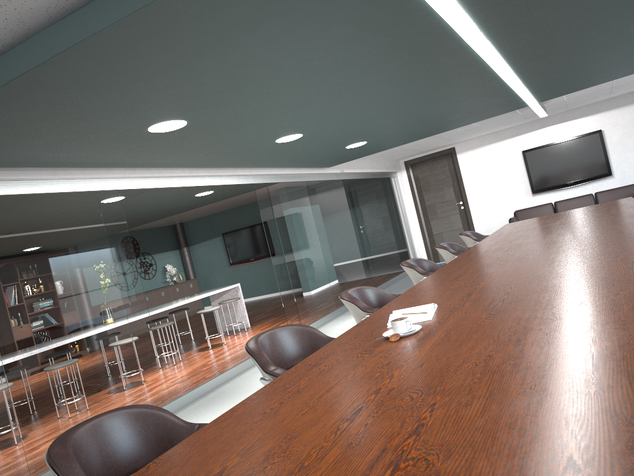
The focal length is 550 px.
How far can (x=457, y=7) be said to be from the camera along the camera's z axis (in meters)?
2.59

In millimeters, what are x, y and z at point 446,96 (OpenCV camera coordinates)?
(1126, -1228, 4788)

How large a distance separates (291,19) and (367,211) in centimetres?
697

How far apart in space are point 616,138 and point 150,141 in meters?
8.39

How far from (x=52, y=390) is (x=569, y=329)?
3.30 m

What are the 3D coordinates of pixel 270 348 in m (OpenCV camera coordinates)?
(-0.21, 0.49, 2.46)

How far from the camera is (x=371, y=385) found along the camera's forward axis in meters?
1.47

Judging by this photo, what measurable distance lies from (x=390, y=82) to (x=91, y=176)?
7.64 ft

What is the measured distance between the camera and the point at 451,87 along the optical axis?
14.5 feet

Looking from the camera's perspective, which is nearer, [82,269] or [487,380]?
[487,380]

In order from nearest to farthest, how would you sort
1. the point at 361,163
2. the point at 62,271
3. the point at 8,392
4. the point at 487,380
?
1. the point at 487,380
2. the point at 8,392
3. the point at 62,271
4. the point at 361,163

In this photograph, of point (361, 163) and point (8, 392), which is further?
point (361, 163)

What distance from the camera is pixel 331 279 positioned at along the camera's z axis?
7.50 m

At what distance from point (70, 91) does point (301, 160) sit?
13.4ft

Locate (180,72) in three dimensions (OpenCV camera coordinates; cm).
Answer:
(-64, -78, 259)

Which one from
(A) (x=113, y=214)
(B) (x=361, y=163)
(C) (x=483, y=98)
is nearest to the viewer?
(A) (x=113, y=214)

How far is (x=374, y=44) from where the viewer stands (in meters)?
2.88

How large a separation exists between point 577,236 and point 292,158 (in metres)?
3.35

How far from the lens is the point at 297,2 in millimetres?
2144

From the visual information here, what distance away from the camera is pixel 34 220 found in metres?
3.77

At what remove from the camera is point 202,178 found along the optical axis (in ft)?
17.9

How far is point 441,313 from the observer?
2.20 m

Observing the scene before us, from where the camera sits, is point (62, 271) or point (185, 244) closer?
point (62, 271)
